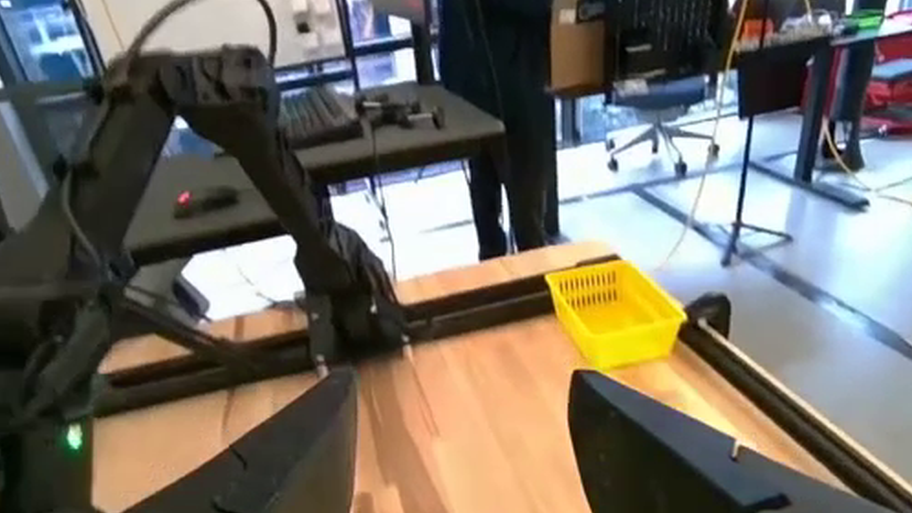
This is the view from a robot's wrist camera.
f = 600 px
Q: What does the yellow basket measure across?
A: 126 millimetres
Q: depth from camera for the yellow basket
A: 756 millimetres
